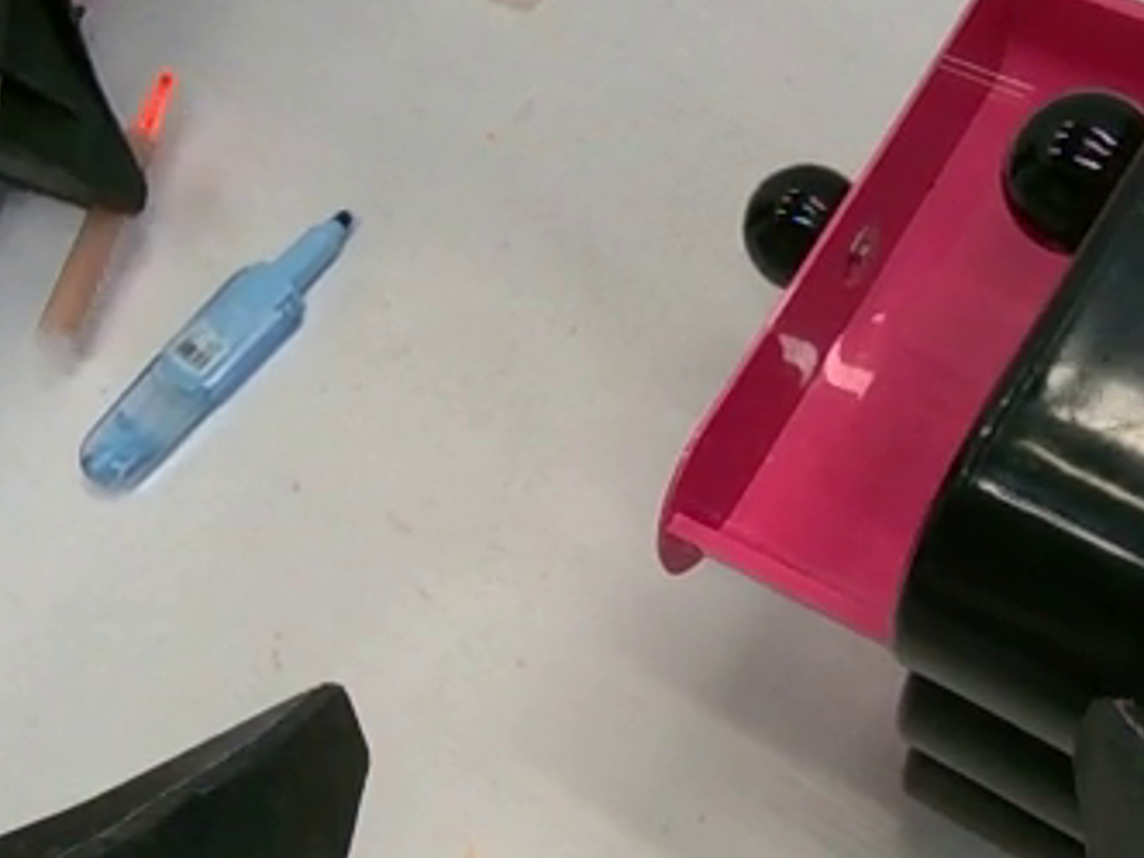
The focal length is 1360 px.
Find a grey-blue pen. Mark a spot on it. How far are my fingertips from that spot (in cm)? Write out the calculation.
Where the fingertips would meet: pixel (715, 725), depth ≈ 14.9 cm
Grey-blue pen: pixel (256, 311), depth ≈ 43.1 cm
Ahead = object depth - fingertip depth = 43.1 - 14.9 = 28.2 cm
Right of the fingertips ≈ -15.9 cm
Down from the fingertips ≈ -10.1 cm
Total distance = sqrt(ahead^2 + right^2 + down^2) = sqrt(28.2^2 + (-15.9)^2 + (-10.1)^2) = 33.9 cm
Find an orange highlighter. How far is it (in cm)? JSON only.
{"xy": [87, 263], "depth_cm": 45.2}
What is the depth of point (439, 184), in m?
0.46
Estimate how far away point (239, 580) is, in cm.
41.1
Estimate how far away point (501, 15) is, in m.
0.48
